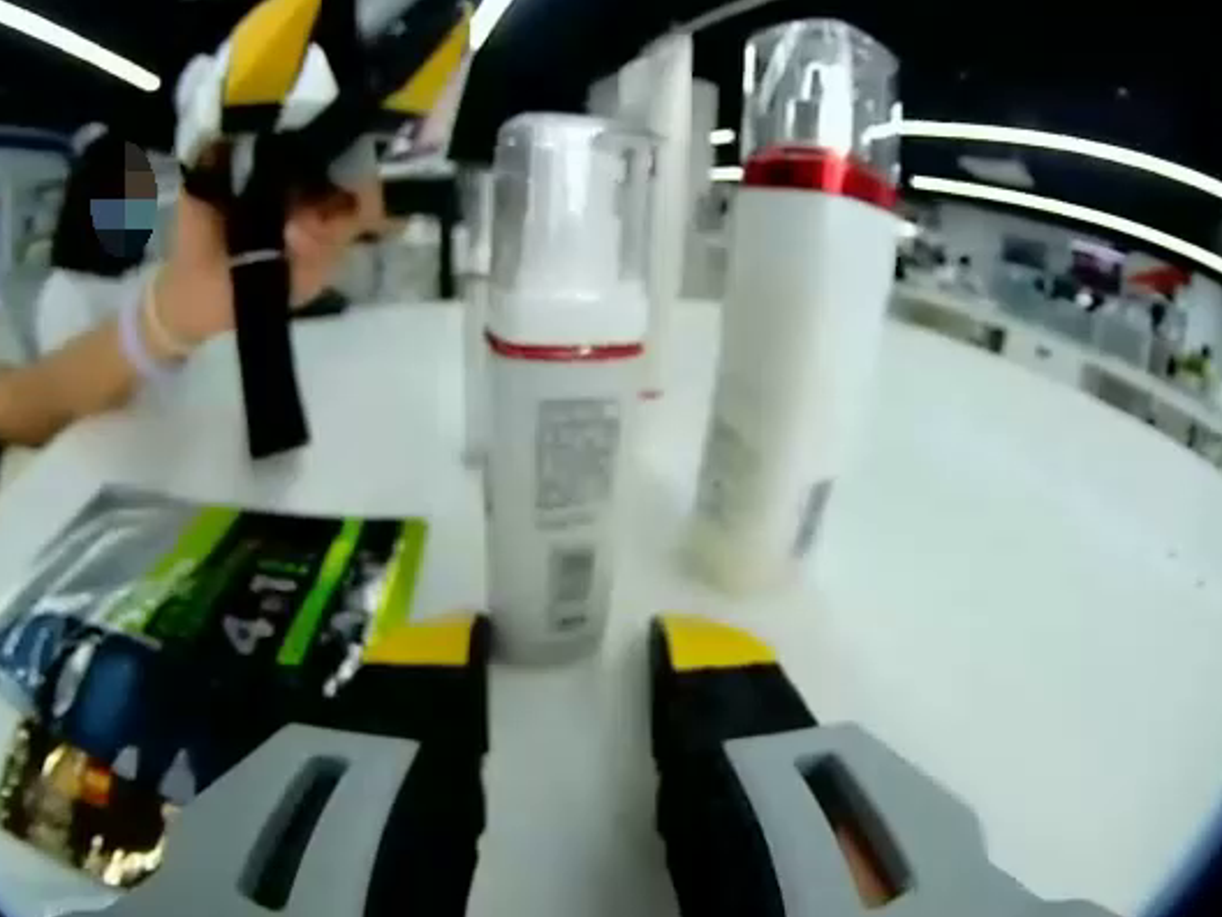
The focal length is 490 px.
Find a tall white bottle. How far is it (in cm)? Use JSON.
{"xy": [568, 288], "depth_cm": 8.4}
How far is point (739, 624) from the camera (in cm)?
13.1
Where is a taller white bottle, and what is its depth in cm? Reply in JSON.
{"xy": [815, 225], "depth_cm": 10.4}
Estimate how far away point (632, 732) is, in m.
0.096
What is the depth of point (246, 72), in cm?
9.2
